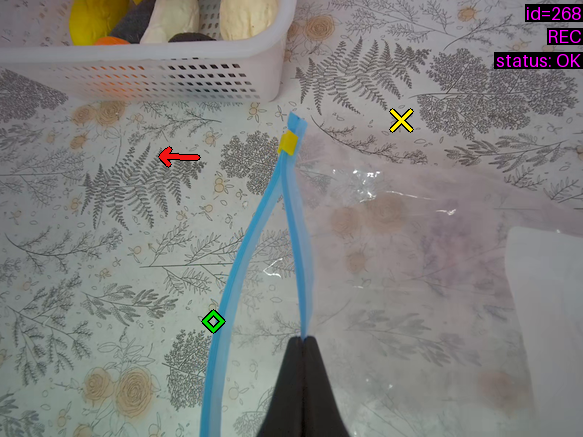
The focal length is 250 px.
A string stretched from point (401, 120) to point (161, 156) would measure 28.0 centimetres.
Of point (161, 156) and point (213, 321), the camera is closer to point (213, 321).
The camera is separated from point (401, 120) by 25.7 centimetres.
